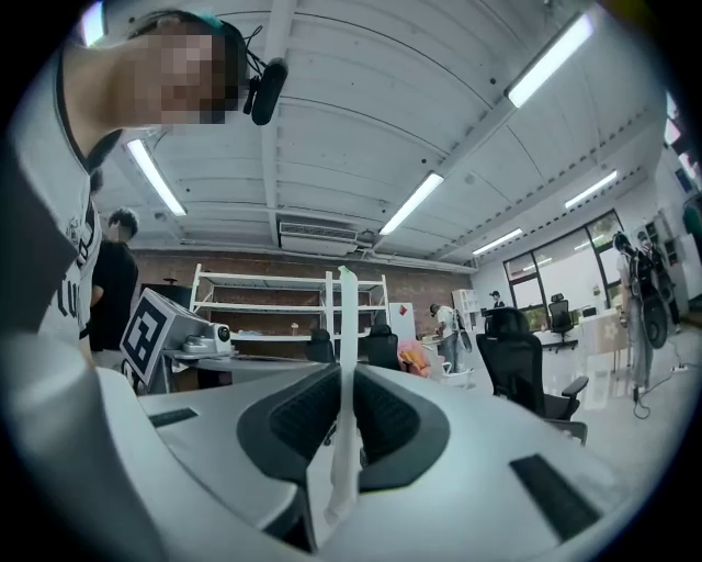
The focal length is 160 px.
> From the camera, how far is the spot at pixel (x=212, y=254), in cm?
It's about 245.4 centimeters away.
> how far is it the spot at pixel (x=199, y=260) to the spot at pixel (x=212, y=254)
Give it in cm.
They're about 28.1 centimeters apart.
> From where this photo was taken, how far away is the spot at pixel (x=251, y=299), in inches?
I'd say 97.7 inches.
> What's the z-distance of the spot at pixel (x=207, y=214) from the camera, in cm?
It's about 195.7 centimeters away.
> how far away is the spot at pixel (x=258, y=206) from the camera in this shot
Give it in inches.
The spot at pixel (x=258, y=206) sits about 75.9 inches away.
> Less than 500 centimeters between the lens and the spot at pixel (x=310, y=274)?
Yes.
